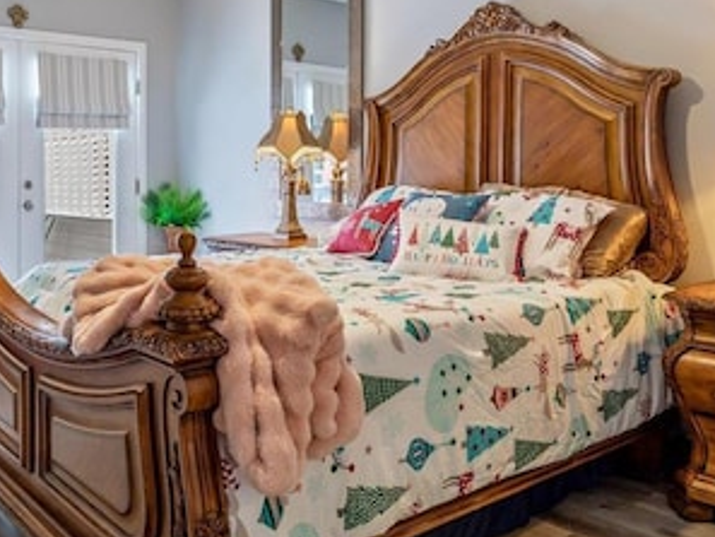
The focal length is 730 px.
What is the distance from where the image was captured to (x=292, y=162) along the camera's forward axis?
14.1 ft

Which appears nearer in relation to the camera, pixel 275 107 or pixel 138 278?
pixel 138 278

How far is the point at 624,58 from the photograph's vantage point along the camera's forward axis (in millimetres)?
3402

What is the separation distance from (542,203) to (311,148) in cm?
158

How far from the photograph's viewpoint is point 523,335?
2.46 meters

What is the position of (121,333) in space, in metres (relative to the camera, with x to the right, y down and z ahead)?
(-0.54, 0.15, 1.61)

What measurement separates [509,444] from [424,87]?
210 cm

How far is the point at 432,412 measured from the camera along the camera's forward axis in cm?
217

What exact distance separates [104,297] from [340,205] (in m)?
2.83

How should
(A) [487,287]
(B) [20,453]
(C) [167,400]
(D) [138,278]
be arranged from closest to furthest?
(C) [167,400] → (D) [138,278] → (B) [20,453] → (A) [487,287]

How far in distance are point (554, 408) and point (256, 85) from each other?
3205 millimetres

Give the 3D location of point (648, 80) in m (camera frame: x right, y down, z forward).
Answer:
(1.17, -0.79, 3.22)

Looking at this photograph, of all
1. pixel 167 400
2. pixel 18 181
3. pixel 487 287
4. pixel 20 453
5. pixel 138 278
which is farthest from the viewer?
pixel 18 181

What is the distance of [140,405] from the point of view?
1.61 metres

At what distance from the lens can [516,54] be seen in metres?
3.60

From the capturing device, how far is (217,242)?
4242 mm

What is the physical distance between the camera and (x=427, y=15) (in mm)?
4000

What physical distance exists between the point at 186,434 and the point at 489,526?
4.61 ft

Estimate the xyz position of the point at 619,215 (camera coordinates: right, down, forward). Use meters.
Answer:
(1.03, -0.23, 3.19)

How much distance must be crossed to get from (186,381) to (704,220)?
2.51 meters

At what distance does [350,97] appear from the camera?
4390mm

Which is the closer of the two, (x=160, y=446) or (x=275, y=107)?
(x=160, y=446)

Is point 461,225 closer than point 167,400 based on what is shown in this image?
No
